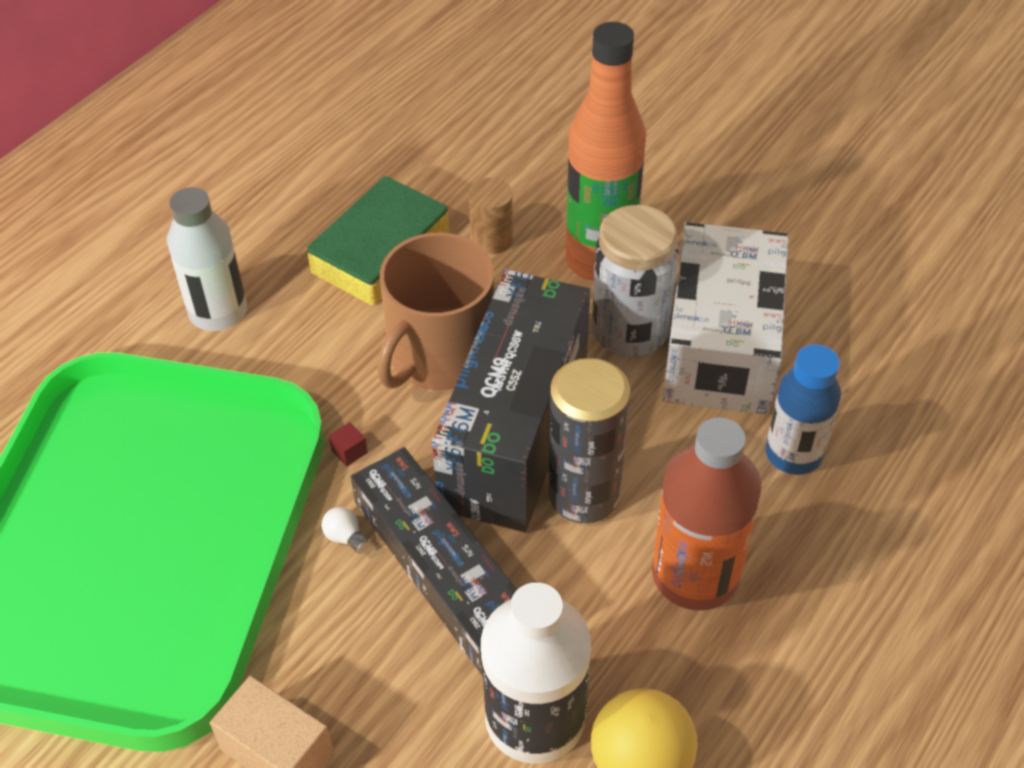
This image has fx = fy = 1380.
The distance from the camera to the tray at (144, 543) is 100.3 centimeters.
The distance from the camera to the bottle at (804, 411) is 98.0 centimeters.
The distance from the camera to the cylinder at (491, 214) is 114.7 centimeters.
